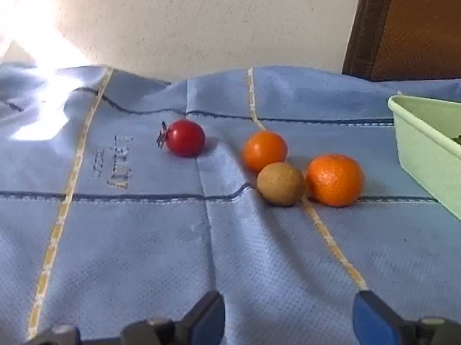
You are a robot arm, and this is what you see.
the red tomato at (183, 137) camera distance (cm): 29
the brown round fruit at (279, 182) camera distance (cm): 26
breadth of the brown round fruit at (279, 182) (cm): 3
